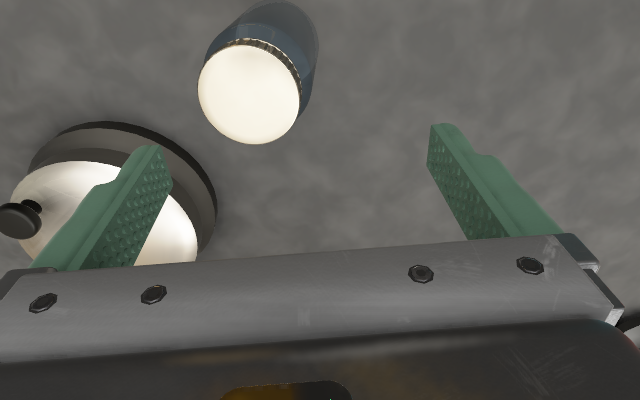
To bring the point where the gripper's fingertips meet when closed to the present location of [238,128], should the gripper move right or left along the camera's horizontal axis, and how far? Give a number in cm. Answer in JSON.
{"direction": "left", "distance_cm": 4.4}

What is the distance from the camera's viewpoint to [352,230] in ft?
1.601

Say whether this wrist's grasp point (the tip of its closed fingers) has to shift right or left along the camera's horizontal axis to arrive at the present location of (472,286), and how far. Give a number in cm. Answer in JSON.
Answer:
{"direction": "right", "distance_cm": 3.7}

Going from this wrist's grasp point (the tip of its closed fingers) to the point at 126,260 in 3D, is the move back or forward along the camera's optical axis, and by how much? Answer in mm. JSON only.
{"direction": "back", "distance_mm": 40}

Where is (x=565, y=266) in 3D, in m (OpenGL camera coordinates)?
(0.046, -0.012, -0.071)

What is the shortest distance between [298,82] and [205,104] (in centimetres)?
6.1

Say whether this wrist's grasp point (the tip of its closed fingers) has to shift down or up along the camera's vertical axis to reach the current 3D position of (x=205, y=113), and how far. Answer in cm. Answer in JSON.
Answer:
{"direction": "up", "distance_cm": 3.6}

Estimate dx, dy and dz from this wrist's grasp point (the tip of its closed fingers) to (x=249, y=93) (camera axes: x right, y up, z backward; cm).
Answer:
(-3.4, 4.7, -7.3)

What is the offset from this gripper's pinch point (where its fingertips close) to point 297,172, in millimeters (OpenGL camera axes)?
(-16, 12, -272)

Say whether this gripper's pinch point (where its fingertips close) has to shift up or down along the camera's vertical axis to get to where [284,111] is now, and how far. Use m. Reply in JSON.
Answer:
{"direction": "up", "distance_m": 0.037}

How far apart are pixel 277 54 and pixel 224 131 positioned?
61mm

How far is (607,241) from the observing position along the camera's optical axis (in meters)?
0.520

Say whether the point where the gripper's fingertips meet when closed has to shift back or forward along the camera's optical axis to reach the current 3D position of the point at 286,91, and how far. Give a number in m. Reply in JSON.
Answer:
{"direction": "forward", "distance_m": 0.071}

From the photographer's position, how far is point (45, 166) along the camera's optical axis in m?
0.342

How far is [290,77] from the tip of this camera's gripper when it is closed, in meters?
0.086

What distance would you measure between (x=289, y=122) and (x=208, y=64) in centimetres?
5.9

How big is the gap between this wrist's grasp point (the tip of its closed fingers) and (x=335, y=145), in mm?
259

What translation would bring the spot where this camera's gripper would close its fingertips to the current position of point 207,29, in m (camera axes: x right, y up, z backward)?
(-0.092, 0.135, -0.182)

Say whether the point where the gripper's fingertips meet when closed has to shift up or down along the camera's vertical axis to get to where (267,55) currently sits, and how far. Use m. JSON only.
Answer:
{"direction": "up", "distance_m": 0.065}

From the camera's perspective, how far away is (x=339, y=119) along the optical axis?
1.312 feet
